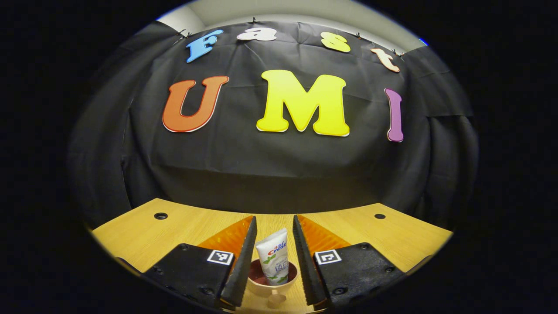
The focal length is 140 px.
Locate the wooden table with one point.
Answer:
[130, 235]

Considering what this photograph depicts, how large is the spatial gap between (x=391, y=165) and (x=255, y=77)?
0.74 metres

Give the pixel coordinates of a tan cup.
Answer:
(261, 281)

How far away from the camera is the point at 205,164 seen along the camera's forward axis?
440 millimetres

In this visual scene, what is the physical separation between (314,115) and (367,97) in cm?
30.8

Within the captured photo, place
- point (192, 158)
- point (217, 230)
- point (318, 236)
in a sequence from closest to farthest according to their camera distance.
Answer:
point (318, 236) → point (217, 230) → point (192, 158)

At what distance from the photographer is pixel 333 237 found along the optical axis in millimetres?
91

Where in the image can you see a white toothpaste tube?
(273,257)

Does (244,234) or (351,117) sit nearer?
(244,234)

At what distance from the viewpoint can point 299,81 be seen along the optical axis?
0.45 m

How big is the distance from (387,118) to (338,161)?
0.35 m

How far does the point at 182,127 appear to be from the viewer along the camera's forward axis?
1.411 ft

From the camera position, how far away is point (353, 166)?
483 mm

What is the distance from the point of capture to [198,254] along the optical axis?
5.5 centimetres

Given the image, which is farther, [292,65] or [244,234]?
[292,65]

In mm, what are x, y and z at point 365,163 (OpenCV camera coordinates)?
(359, 15, 488)

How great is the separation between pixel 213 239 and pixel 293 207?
0.43 metres

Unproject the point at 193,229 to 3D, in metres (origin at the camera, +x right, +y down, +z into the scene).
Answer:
(-0.243, 0.227, 0.303)

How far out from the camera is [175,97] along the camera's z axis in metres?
0.42

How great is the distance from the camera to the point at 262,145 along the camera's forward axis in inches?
17.89
